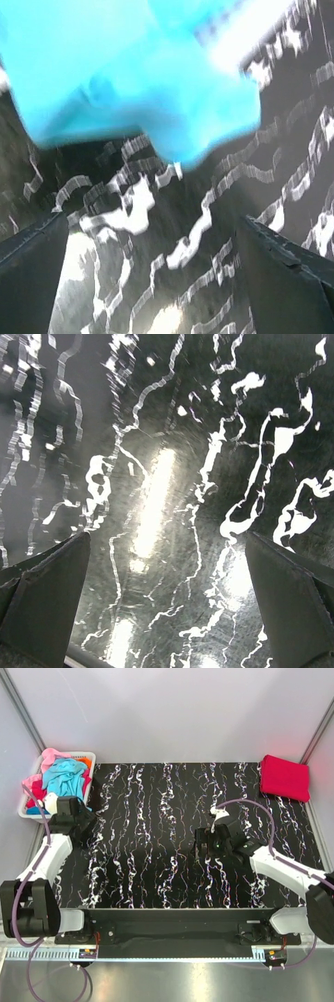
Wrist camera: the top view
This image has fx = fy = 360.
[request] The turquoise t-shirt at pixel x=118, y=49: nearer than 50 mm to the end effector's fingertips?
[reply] No.
